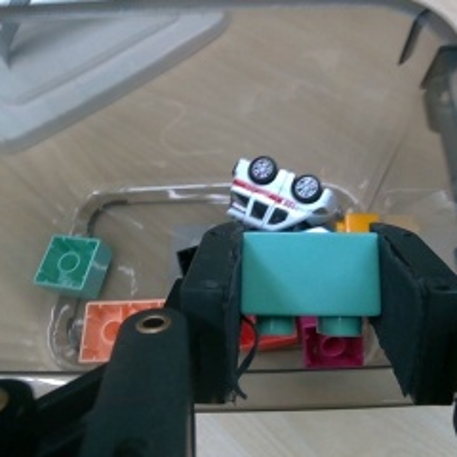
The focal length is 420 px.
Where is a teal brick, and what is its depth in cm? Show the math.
Position in the image: (309, 275)
Endpoints: (311, 233), (311, 315)
Span in the image = 315 - 233 = 82 px
Real span: about 1.8 cm
Depth = focal length * real span / span in the image = 420 * 1.8 / 82 = 9.2 cm
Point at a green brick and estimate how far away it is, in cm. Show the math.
Position in the image: (71, 263)
Endpoints: (45, 254), (105, 273)
Span in the image = sqrt((105 - 45)^2 + (273 - 254)^2) = 63 px
Real span: about 3.6 cm
Depth = focal length * real span / span in the image = 420 * 3.6 / 63 = 24.0 cm
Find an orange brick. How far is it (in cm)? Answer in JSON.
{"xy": [101, 330], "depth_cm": 22.4}
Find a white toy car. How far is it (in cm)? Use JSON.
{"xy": [278, 195], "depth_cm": 23.4}
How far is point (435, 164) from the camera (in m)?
0.167
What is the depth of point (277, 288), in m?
0.090
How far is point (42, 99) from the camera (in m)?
0.322
